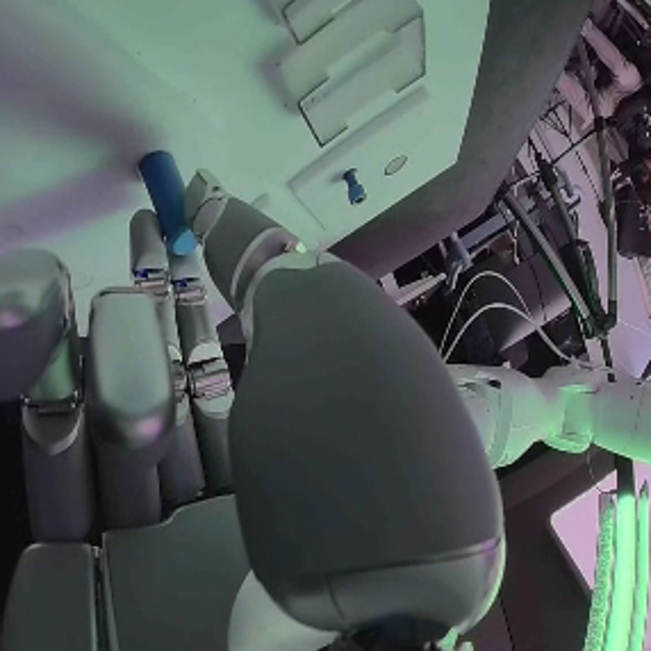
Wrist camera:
Is the peg at pixel 160,190 further away from the camera than the board at pixel 17,67?
Answer:
Yes.
distance from camera to point 492,149?
Answer:
Approximately 35.5 centimetres.
How far away does point 53,215 sit from the point where this was shot?
Answer:
Approximately 10.8 centimetres.
Distance from camera: which is greater, point 26,192 or point 501,322?
Answer:
Point 501,322.
What depth would a depth sensor at the camera report for point 144,10?
Answer:
Approximately 6.8 centimetres.
How far is point 176,124 from me, looking through this camera?
Answer:
Approximately 11.7 centimetres.
Please tell me the depth of point 401,167 as seen from the camera.
Answer:
Approximately 26.5 centimetres.
Distance of the board at pixel 17,67 relative to point 26,192?
Answer:
Approximately 5.5 centimetres.
